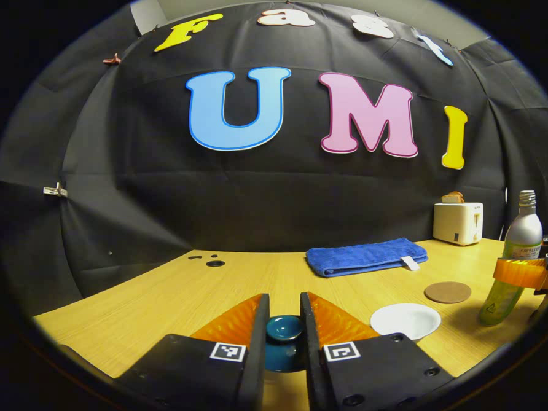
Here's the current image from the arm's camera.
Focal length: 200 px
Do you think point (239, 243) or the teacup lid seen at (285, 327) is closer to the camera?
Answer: That's the teacup lid seen at (285, 327).
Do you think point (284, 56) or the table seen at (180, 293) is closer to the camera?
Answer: That's the table seen at (180, 293).
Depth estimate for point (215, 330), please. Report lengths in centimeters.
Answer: Approximately 8.2 cm.
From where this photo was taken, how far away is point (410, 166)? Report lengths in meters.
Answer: Looks like 0.547 m.
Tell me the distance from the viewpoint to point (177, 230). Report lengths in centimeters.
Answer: 60.3 cm.
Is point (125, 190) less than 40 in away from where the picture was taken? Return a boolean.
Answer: True
